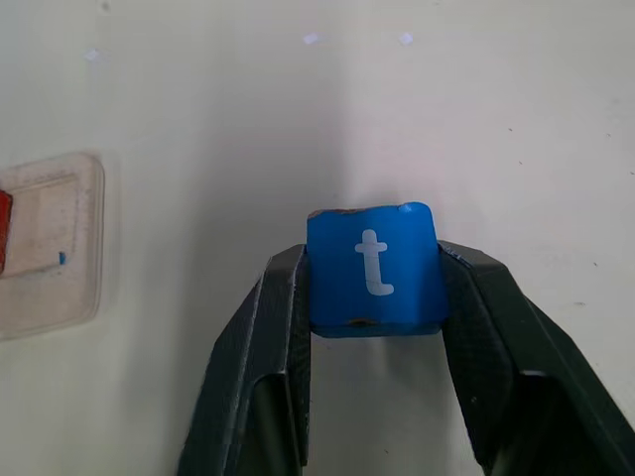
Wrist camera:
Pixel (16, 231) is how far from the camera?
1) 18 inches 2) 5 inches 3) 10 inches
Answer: 2
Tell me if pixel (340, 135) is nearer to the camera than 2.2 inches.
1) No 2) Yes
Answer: 1
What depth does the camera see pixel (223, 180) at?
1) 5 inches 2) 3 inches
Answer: 1
